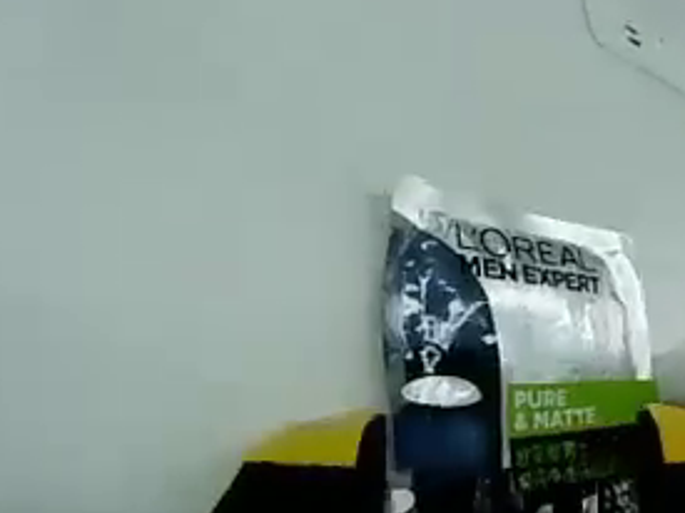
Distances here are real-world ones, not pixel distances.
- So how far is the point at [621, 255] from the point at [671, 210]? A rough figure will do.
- approximately 70 millimetres
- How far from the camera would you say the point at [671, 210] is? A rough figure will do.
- approximately 236 millimetres
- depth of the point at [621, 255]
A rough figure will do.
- approximately 199 millimetres
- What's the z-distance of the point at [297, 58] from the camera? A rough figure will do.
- approximately 171 millimetres
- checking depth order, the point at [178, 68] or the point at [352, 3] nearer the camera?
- the point at [178, 68]
